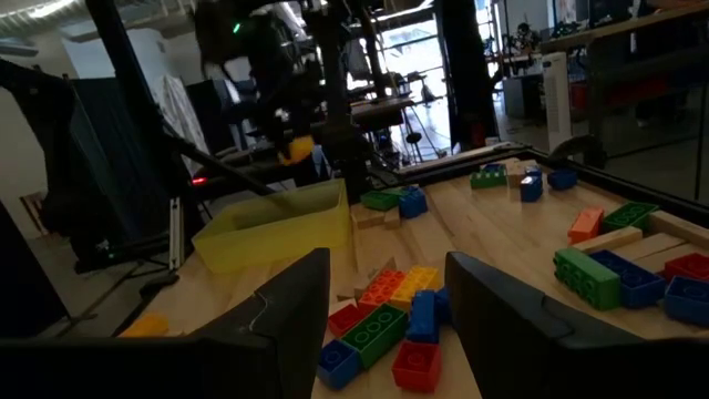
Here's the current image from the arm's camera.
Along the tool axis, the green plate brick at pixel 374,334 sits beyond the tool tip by 6.9 in.
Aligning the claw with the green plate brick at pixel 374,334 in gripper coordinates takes 0.2 in right and 7.0 in down.
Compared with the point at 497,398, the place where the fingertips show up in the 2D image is higher.
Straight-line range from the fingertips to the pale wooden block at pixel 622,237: 14.9 in.
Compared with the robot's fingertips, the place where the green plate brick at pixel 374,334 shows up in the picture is lower.
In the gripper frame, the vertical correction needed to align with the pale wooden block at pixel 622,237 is 4.4 in down.
